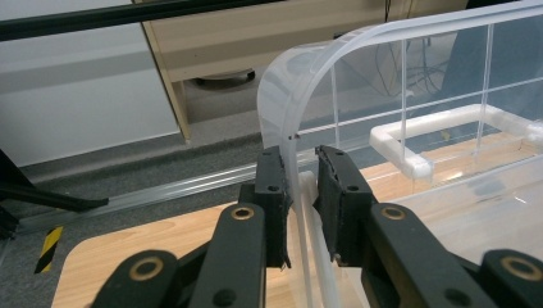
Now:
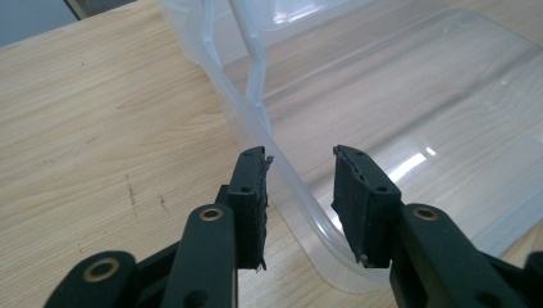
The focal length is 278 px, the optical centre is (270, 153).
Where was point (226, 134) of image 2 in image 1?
out of view
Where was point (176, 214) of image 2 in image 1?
out of view
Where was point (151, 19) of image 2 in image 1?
hidden
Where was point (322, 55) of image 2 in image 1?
out of view
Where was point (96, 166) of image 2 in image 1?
out of view
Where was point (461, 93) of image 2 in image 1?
out of view
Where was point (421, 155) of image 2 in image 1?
out of view
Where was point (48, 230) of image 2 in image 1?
out of view
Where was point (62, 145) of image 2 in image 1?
out of view
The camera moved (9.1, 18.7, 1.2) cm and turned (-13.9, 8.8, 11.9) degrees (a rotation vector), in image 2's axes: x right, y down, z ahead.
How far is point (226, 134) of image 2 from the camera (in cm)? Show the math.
Match in image 1: out of view, so can't triangulate
Estimated depth ≈ 24.2 cm
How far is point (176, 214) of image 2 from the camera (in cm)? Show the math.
Match in image 1: out of view, so can't triangulate
Estimated depth ≈ 20.5 cm
